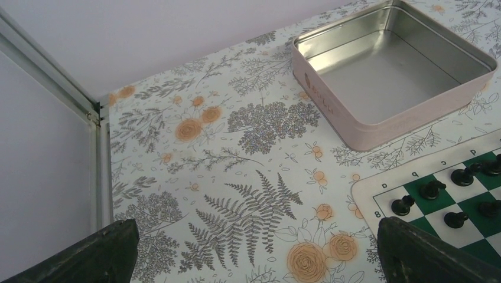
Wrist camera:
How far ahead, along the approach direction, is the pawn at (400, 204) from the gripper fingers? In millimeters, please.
142
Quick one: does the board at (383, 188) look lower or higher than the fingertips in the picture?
higher
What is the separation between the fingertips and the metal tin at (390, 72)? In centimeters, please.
37.4
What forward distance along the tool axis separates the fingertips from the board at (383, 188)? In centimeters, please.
16.8
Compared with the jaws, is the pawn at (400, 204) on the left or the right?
right
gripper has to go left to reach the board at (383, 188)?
no
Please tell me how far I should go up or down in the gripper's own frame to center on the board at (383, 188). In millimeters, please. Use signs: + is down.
99
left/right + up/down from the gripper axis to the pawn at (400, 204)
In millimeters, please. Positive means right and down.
152, 101
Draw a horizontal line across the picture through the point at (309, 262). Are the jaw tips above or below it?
above
